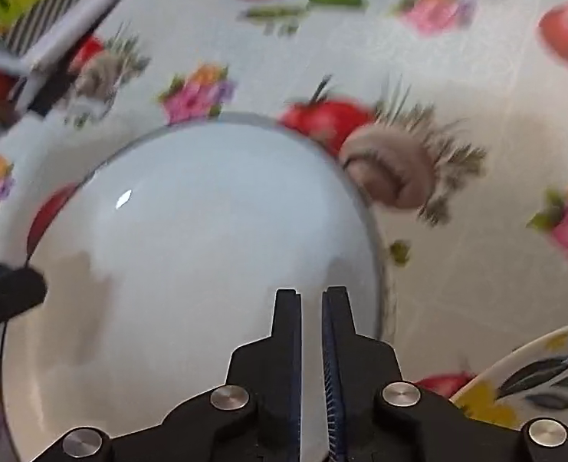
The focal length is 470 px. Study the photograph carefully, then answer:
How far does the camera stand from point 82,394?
7.35 inches

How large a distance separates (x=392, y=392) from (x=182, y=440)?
0.039 m

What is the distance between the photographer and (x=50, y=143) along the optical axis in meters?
0.320

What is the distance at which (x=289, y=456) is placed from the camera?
7.4cm

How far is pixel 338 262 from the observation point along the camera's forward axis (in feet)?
0.529

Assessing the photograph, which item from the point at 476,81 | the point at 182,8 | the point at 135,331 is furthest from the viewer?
the point at 182,8

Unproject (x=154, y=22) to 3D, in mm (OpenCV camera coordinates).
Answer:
(-111, -172, 357)

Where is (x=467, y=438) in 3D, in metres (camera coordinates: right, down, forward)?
(0.030, 0.036, 0.070)

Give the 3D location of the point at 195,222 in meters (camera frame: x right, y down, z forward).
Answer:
(-0.037, -0.003, 0.196)

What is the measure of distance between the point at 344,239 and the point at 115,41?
0.303m

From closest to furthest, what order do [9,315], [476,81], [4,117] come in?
[9,315] < [476,81] < [4,117]

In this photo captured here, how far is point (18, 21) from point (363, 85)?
35.6 centimetres

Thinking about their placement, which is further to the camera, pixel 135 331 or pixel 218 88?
pixel 218 88

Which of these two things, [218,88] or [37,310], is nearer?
[37,310]

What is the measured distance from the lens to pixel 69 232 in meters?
0.209

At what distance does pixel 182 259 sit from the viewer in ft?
0.641

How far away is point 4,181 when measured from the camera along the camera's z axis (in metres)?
0.316

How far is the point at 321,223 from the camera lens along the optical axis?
0.169 meters

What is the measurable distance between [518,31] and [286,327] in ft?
0.828

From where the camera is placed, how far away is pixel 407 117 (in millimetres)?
244

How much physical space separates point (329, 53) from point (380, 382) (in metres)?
0.241

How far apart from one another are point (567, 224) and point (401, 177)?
8.6 cm
